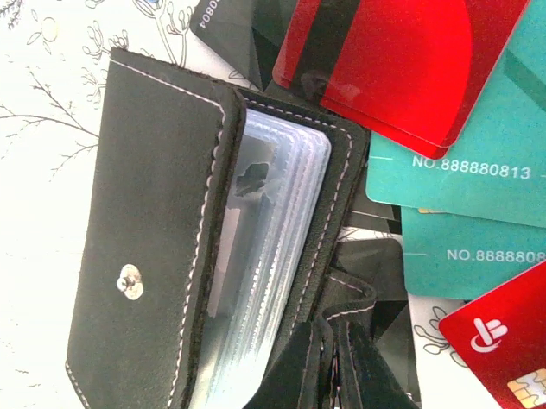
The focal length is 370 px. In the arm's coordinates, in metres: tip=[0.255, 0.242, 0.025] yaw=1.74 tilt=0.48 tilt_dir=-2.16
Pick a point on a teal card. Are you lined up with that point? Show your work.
Teal card: pixel (466, 252)
Going straight down, the gripper lands at: (353, 320)
Error right in the picture: about 0.031 m
Error up in the picture: about 0.023 m
Picture right, in the arm's axes = (cos(yaw), sin(yaw)) = (cos(1.74), sin(1.74)) = (-0.168, 0.986)
Picture up, in the arm's axes = (-sin(yaw), cos(yaw)) = (-0.986, -0.168)
Move = error right * picture right + error up * picture up = 0.031 * (-0.168, 0.986) + 0.023 * (-0.986, -0.168) = (-0.028, 0.027) m
Target = tip + move = (0.255, 0.242) + (-0.028, 0.027) = (0.227, 0.269) m
Distance to move = sqrt((-0.028)^2 + 0.027^2) = 0.039 m
Lined up (within 0.02 m)? 0.039 >= 0.02, so no
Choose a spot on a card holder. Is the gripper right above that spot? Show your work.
Card holder: pixel (174, 114)
Going straight down, the gripper lands at: (353, 320)
Error right in the picture: about -0.025 m
Error up in the picture: about 0.057 m
Picture right, in the arm's axes = (cos(yaw), sin(yaw)) = (cos(1.74), sin(1.74)) = (-0.168, 0.986)
Picture up, in the arm's axes = (-sin(yaw), cos(yaw)) = (-0.986, -0.168)
Move = error right * picture right + error up * picture up = -0.025 * (-0.168, 0.986) + 0.057 * (-0.986, -0.168) = (-0.052, -0.034) m
Target = tip + move = (0.255, 0.242) + (-0.052, -0.034) = (0.203, 0.208) m
Distance to move = sqrt((-0.052)^2 + (-0.034)^2) = 0.062 m
Lined up (within 0.02 m)? 0.062 >= 0.02, so no
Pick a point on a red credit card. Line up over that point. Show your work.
Red credit card: pixel (390, 59)
Going straight down, the gripper lands at: (353, 320)
Error right in the picture: about 0.012 m
Error up in the picture: about 0.072 m
Picture right, in the arm's axes = (cos(yaw), sin(yaw)) = (cos(1.74), sin(1.74)) = (-0.168, 0.986)
Picture up, in the arm's axes = (-sin(yaw), cos(yaw)) = (-0.986, -0.168)
Move = error right * picture right + error up * picture up = 0.012 * (-0.168, 0.986) + 0.072 * (-0.986, -0.168) = (-0.073, 0.000) m
Target = tip + move = (0.255, 0.242) + (-0.073, 0.000) = (0.182, 0.242) m
Distance to move = sqrt((-0.073)^2 + 0.000^2) = 0.073 m
Already lined up (within 0.02 m)? 0.073 >= 0.02, so no
